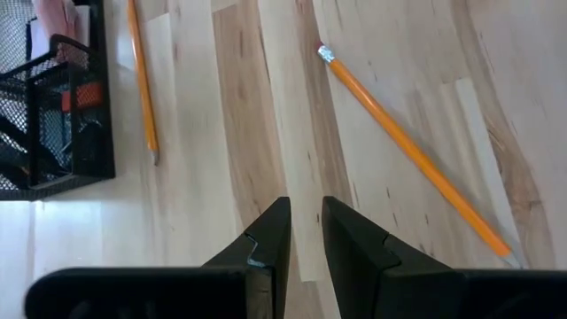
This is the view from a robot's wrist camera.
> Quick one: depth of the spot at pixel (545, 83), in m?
approx. 0.169 meters
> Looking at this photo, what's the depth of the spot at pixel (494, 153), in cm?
approx. 17.2 centimeters
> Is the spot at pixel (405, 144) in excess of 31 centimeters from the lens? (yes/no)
no
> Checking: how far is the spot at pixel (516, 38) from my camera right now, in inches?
approx. 7.0 inches
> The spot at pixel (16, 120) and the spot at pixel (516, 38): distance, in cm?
approx. 42.5 centimeters
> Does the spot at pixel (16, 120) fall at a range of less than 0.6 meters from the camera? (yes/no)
yes
